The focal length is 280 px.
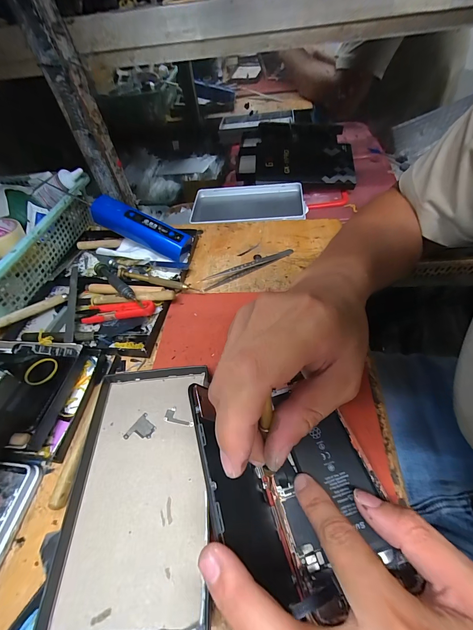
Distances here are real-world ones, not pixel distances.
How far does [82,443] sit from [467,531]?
0.385m

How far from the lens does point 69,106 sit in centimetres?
29.0

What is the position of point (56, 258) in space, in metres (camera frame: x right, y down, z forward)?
(-0.237, -0.074, 0.372)

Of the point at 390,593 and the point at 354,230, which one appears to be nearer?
the point at 390,593

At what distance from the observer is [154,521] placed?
0.632ft

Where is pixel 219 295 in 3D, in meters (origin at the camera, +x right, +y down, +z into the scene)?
(-0.020, -0.023, 0.329)

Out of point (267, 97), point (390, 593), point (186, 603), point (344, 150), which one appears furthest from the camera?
point (267, 97)

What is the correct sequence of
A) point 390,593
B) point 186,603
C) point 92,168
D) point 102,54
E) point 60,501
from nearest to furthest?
point 390,593 → point 186,603 → point 60,501 → point 102,54 → point 92,168

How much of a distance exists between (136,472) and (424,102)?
993 millimetres

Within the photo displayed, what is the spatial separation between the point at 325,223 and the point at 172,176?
1.507ft

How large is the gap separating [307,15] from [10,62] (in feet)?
0.941

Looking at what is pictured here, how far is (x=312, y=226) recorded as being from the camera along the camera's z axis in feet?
1.303

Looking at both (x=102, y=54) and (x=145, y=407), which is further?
(x=102, y=54)

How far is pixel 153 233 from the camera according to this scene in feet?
1.162

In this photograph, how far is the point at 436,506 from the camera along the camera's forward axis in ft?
1.038

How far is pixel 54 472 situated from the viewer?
0.757ft

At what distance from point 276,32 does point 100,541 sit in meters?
0.432

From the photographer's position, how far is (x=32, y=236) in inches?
12.58

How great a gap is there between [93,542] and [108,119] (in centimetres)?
79.6

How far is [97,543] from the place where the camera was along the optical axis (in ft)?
0.608

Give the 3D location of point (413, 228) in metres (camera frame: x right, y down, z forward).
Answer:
(0.185, -0.090, 0.296)

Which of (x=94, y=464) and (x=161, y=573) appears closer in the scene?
(x=161, y=573)

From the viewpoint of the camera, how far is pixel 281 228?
40.1 centimetres
